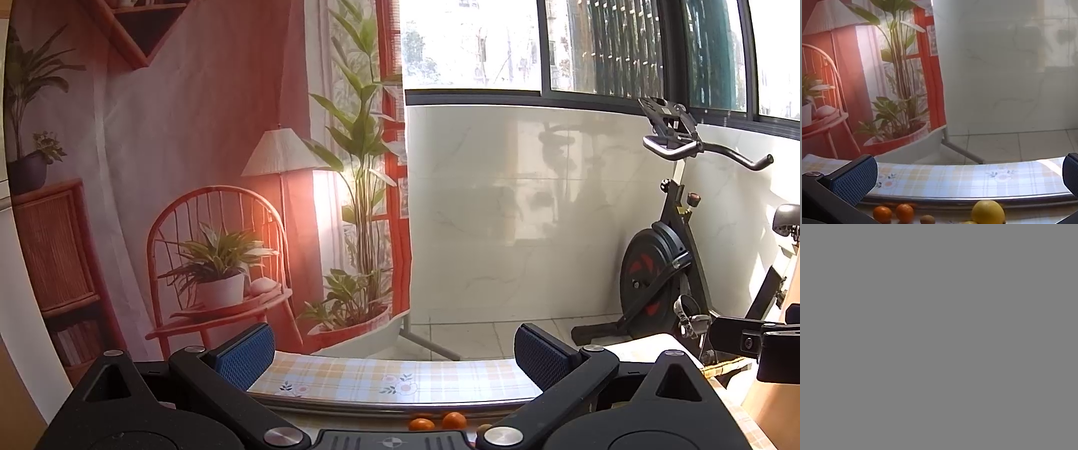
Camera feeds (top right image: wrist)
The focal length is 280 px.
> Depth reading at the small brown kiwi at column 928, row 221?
approx. 20.6in
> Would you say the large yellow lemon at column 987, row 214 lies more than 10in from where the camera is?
yes
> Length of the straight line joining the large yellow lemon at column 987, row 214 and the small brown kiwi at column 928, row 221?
approx. 4.7in
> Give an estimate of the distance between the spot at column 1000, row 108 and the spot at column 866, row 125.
approx. 31.0in
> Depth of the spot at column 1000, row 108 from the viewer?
approx. 64.7in
